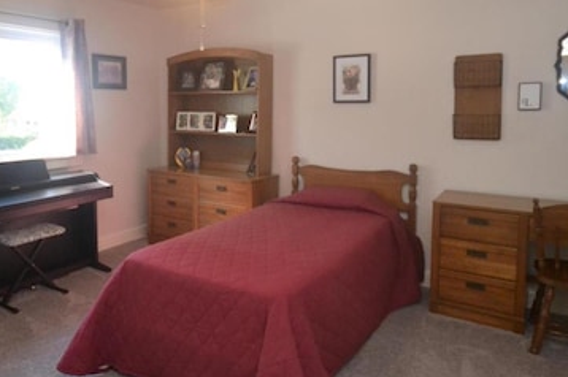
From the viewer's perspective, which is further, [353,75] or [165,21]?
[165,21]

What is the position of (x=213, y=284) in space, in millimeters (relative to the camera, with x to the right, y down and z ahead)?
(-326, 421, 2091)

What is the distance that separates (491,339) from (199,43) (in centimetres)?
346

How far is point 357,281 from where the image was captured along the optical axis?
2589mm

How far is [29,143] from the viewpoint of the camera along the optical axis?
3.63 m

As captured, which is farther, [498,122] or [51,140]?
[51,140]

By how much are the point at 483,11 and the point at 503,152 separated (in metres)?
0.97

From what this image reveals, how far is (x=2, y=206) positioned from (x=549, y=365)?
3.29 meters

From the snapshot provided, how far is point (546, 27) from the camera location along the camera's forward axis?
9.66 ft

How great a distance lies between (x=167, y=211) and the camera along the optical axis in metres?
4.28

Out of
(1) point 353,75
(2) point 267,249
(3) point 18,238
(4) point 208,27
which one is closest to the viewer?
(2) point 267,249

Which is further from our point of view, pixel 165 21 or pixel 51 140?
pixel 165 21

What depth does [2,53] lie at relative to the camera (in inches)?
130

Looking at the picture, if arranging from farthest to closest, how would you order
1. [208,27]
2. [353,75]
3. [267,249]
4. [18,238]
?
[208,27], [353,75], [18,238], [267,249]

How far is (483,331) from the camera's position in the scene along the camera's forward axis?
2.94 meters

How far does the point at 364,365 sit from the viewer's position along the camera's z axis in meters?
2.55

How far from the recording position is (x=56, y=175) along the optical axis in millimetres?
3667

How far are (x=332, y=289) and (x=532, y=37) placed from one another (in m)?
2.13

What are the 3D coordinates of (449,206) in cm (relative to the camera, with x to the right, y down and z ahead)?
(103, 10, 299)

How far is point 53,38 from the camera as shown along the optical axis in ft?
11.7

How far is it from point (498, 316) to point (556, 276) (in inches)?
20.1

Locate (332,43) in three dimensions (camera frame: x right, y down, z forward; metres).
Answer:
(0.39, -1.21, 3.67)

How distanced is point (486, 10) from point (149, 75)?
3088 millimetres
